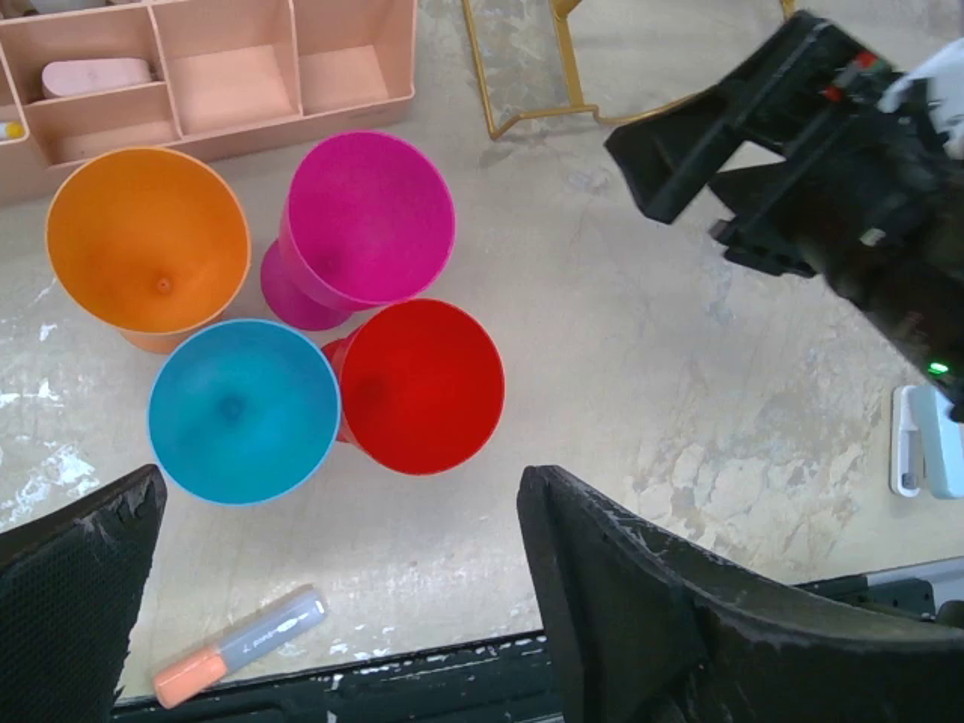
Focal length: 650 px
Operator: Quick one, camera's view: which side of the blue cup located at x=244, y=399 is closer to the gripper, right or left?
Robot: Right
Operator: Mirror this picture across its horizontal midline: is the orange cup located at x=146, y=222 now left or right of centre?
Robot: Left
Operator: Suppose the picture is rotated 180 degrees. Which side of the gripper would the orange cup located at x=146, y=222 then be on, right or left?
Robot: Right
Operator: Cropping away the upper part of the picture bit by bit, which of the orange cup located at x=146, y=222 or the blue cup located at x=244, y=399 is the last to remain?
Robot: The blue cup
